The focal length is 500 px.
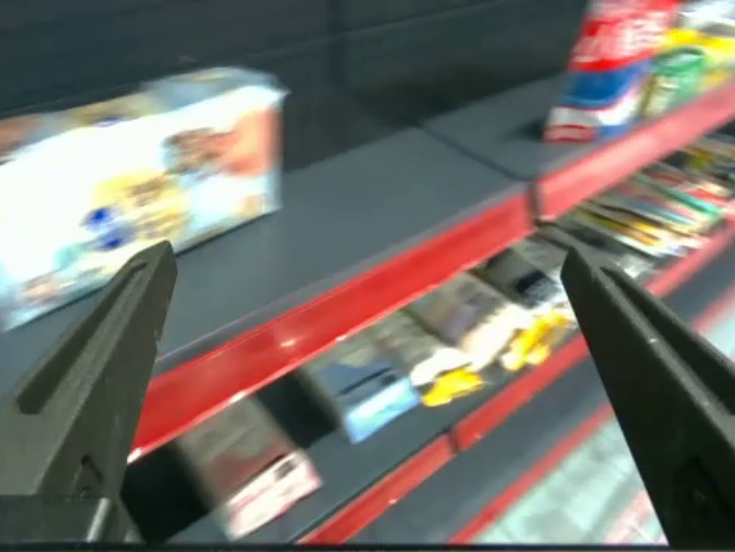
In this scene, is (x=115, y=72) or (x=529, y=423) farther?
(x=529, y=423)

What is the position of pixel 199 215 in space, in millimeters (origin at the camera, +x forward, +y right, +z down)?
(362, -124, -44)

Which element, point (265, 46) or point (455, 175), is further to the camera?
point (265, 46)

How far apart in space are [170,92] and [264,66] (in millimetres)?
281

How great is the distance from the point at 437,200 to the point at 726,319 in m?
1.602

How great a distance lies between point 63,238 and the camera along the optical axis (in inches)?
12.09

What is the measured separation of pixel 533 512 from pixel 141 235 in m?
1.139

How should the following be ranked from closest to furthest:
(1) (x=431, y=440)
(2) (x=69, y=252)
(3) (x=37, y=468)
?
1. (3) (x=37, y=468)
2. (2) (x=69, y=252)
3. (1) (x=431, y=440)

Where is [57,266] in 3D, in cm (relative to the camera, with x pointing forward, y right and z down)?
(31.5, -20.3, -0.6)

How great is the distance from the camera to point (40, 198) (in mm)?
287

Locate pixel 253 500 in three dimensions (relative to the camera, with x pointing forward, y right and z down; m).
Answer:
(0.626, -0.146, 0.285)

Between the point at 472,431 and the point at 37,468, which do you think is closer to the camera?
the point at 37,468

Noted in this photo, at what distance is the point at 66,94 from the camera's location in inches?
18.81

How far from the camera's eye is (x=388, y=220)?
416mm

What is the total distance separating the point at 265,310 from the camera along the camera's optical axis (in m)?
0.338

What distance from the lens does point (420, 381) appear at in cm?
77.2

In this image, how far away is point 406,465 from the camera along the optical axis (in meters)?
0.722

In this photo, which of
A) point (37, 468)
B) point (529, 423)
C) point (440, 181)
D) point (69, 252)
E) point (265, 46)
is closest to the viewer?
point (37, 468)

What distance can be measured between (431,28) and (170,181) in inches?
20.92

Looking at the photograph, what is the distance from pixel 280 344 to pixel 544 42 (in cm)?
68.4

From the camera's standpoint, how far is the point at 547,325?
2.747ft

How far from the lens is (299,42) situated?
0.602m

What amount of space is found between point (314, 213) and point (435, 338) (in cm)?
46.8
